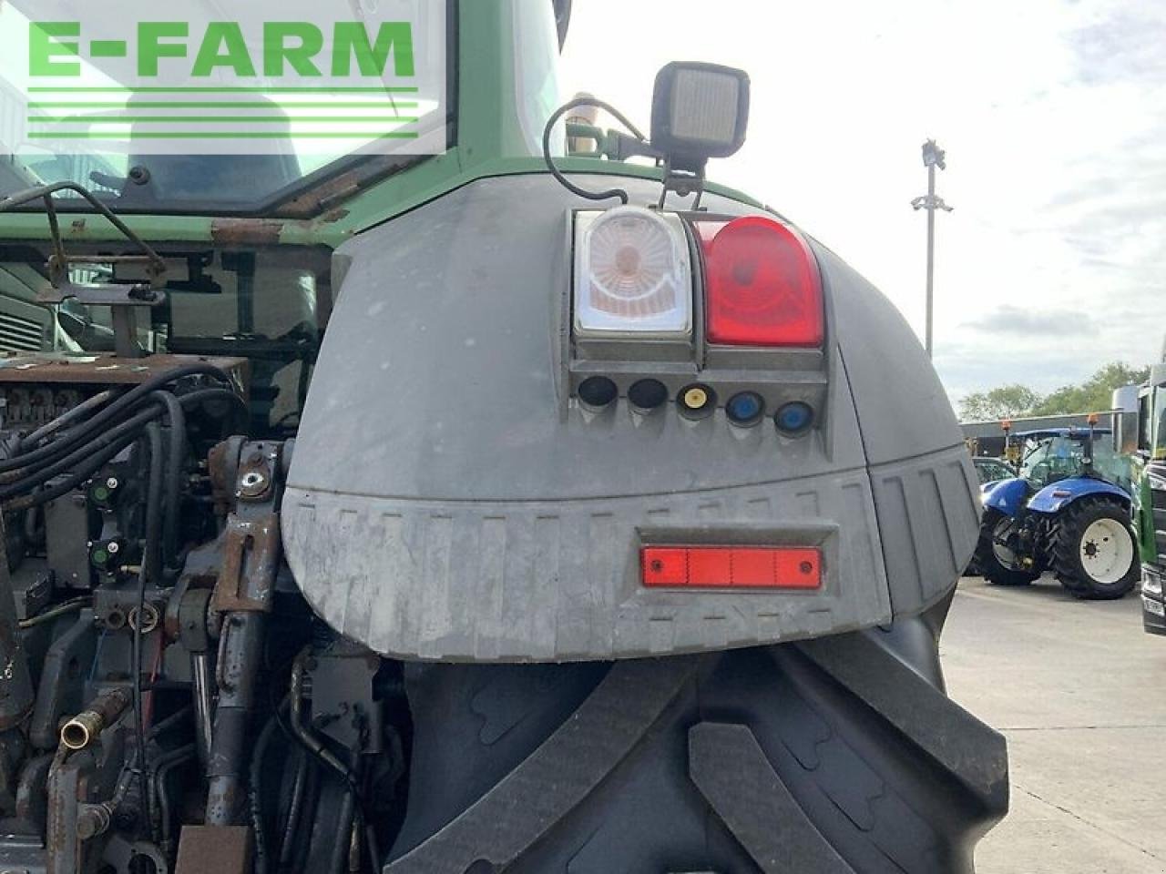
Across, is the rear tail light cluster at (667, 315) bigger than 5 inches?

Yep.

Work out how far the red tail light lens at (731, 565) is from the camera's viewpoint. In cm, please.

Somewhere near 148.9 centimeters.

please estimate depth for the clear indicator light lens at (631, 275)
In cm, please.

I'd say 153.6 centimeters.

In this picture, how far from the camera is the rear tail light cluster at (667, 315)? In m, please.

Around 1.509 meters.

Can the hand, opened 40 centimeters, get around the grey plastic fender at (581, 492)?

Nope.

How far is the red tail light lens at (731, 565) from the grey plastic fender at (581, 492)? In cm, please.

About 16.2 centimeters.

